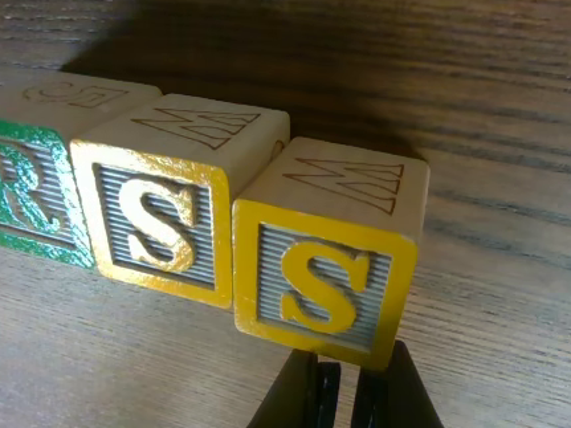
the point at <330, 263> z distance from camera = 72 millimeters
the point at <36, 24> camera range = 104 millimeters
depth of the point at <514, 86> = 76 millimeters
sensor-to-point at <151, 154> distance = 73 millimeters
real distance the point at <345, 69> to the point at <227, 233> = 40 millimeters
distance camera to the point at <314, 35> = 84 millimeters
